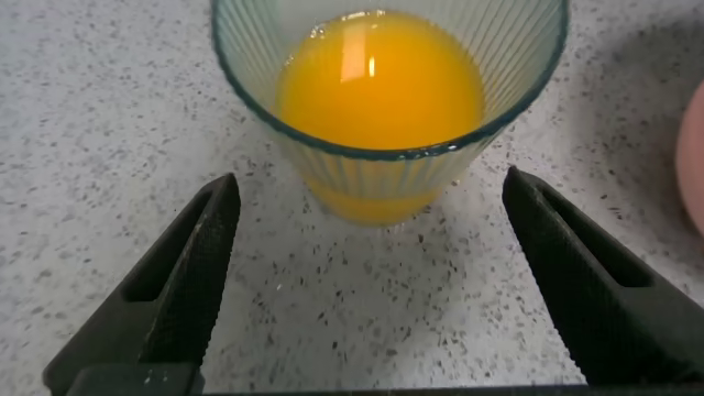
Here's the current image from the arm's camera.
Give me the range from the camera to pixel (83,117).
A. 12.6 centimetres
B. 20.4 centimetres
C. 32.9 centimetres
B
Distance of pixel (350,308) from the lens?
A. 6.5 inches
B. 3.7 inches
A
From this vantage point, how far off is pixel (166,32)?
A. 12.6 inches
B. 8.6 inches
B
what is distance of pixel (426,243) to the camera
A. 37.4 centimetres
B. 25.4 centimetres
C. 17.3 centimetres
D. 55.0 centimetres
C
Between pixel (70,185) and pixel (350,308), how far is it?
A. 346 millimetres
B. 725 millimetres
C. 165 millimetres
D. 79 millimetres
C
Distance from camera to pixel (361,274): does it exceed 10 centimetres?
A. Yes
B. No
A
